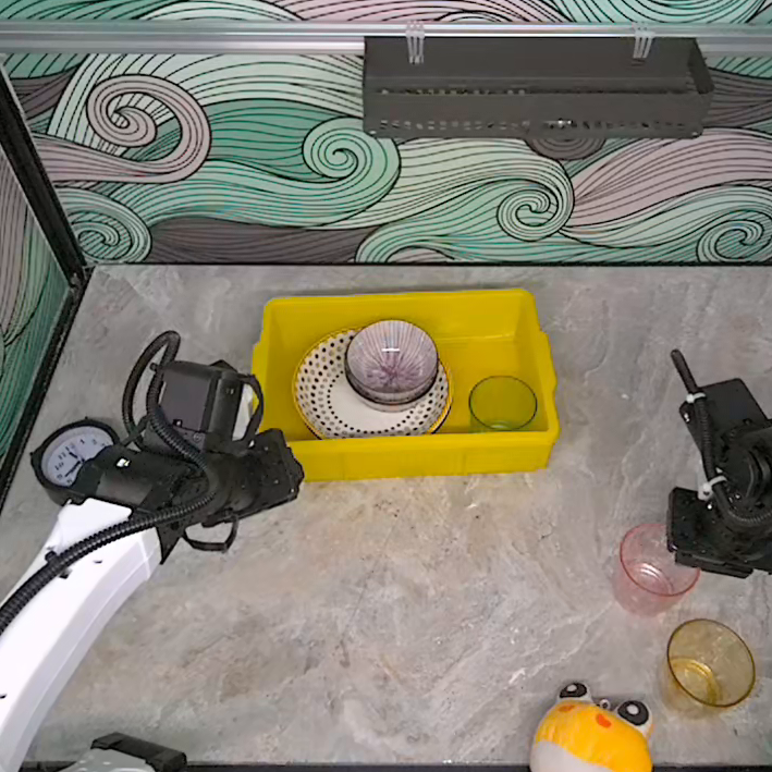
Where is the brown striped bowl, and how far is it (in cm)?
(388, 362), 102.5 cm
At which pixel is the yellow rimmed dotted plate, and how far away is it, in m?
(326, 402), 1.027 m
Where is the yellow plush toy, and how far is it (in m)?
(591, 762), 0.718 m
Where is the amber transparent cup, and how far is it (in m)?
(710, 672), 0.835 m
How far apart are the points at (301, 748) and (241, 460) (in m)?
0.328
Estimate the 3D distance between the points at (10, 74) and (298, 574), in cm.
73.6
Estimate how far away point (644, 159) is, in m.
1.136
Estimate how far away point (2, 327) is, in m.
1.074
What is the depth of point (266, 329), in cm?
103.9
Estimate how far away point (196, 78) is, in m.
1.034
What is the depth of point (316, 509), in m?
0.972
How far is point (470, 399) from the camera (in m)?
0.966
